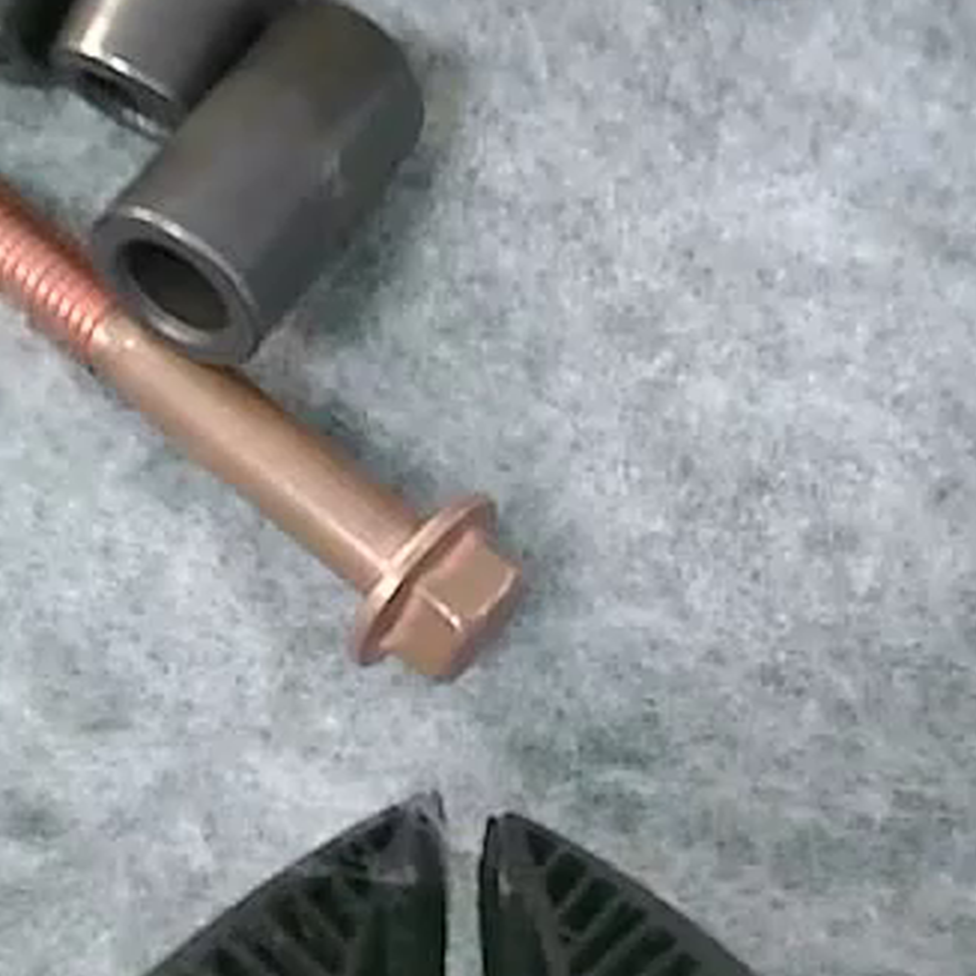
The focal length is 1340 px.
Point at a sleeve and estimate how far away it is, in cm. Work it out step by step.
Pixel: (255, 177)
Opposite edges: (146, 321), (389, 38)
Size in the image = √((389 − 146)² + (321 − 38)²) = 373 px
Actual size ≈ 3.6 cm
Depth = focal length × actual size / size in the image = 1340 × 3.6 / 373 = 12.9 cm
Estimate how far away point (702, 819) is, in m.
0.14
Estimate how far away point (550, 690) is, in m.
0.14
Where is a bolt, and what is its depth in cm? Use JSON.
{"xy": [234, 449], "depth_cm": 13.2}
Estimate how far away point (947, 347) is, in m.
0.14
